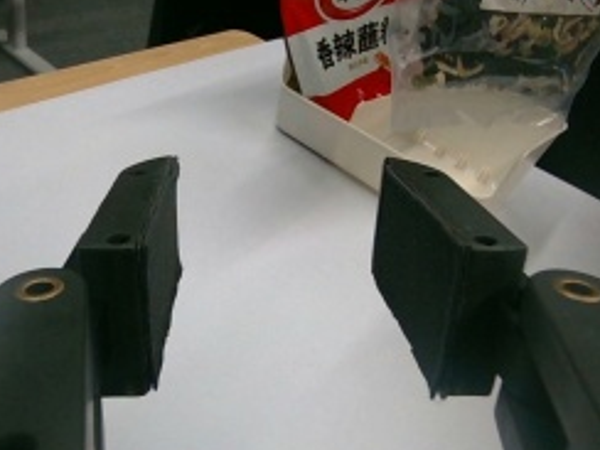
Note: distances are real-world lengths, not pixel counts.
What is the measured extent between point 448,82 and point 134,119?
0.907ft

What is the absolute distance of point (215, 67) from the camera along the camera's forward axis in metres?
0.61

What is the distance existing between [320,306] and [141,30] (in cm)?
219.5

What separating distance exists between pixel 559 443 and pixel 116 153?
41.6 cm

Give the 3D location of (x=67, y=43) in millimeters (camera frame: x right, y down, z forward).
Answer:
(-903, -708, 1988)

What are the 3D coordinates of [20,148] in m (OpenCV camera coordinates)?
(-0.222, -0.061, 0.404)

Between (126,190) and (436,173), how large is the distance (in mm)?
59

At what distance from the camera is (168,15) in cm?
146.1

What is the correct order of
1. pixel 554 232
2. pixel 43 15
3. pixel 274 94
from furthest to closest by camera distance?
pixel 43 15 → pixel 274 94 → pixel 554 232

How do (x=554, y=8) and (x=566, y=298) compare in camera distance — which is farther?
(x=554, y=8)

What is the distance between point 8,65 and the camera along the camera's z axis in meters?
1.74

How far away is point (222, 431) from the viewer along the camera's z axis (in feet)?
0.91

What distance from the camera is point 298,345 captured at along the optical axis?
0.34 meters

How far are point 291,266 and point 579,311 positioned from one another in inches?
12.58

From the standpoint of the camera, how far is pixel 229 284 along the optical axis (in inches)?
14.14

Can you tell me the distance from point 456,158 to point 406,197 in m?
0.48

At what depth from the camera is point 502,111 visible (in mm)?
393

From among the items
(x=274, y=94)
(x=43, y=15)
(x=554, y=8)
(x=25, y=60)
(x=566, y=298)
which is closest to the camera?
(x=566, y=298)

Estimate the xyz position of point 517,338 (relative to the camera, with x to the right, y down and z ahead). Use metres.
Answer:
(0.031, 0.016, 0.080)

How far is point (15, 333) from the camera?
0.06 metres

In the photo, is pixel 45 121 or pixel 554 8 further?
pixel 45 121

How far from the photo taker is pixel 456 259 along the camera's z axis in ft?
0.27
